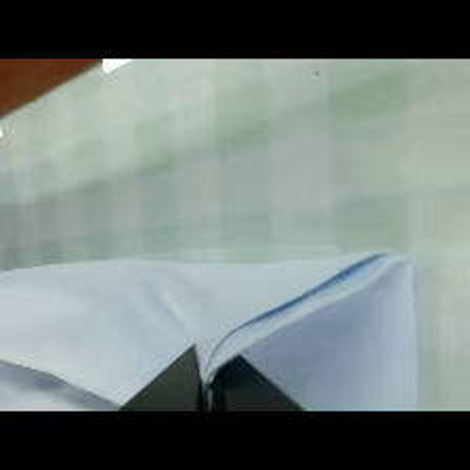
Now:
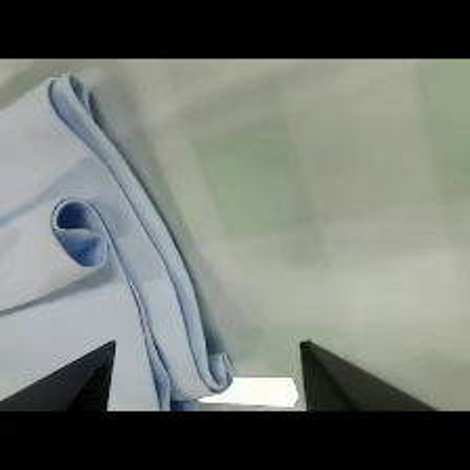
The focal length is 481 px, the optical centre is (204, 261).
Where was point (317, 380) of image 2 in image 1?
on the gripper
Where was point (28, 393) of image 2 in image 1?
on the gripper
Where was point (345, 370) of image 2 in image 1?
on the gripper
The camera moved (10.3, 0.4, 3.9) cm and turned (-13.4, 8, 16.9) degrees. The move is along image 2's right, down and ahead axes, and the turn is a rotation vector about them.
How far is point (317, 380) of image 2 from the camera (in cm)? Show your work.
In image 1: it moves with the camera, so can't triangulate
Depth by eye ≈ 17.5 cm
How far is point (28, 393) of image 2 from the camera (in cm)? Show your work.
In image 1: it moves with the camera, so can't triangulate
Depth by eye ≈ 14.1 cm
